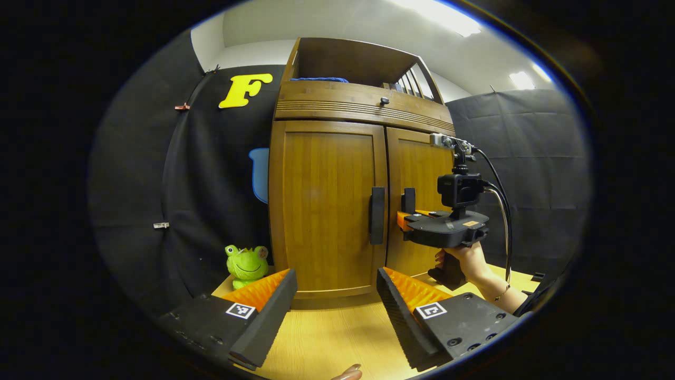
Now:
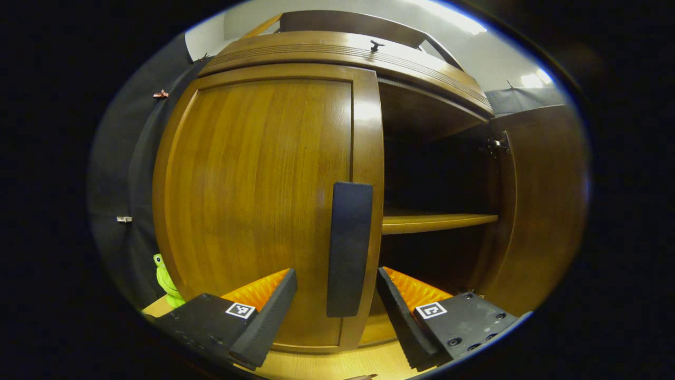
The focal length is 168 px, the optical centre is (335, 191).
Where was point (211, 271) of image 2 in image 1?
[310, 229]
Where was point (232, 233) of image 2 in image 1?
[327, 207]
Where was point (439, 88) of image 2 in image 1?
[415, 130]
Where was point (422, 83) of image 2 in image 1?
[406, 129]
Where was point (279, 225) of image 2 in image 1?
[348, 201]
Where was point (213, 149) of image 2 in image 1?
[314, 169]
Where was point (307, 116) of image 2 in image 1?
[356, 156]
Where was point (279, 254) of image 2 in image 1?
[348, 213]
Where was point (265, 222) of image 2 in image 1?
[342, 200]
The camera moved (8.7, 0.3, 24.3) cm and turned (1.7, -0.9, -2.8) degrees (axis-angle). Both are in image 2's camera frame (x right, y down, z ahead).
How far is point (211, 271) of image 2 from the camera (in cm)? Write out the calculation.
In image 1: (310, 229)
Lens distortion: too large to triangulate
Depth by eye ~ 13.5 cm
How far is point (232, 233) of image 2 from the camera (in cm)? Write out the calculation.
In image 1: (327, 207)
Lens distortion: too large to triangulate
Depth by eye ~ 14.1 cm
